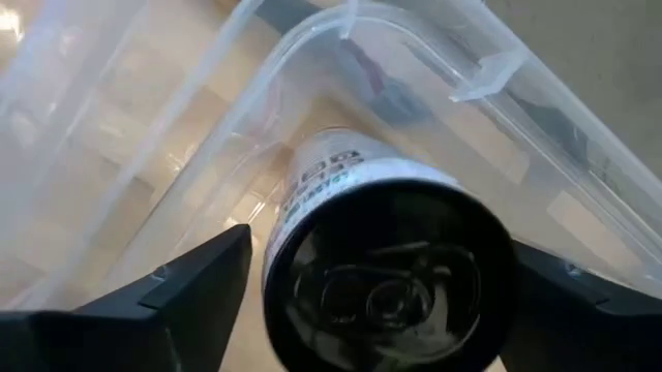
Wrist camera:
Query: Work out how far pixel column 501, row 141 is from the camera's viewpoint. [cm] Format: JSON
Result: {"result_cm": 22.3}
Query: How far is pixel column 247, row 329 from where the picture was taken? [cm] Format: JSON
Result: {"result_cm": 24.6}
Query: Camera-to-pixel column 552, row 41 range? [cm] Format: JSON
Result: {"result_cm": 21.2}
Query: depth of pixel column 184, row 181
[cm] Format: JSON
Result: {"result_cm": 21.8}
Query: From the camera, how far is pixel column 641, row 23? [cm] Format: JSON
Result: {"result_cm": 21.3}
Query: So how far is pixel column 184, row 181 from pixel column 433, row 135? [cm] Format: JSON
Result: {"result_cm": 16.6}
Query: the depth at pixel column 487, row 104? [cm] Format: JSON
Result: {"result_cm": 21.7}
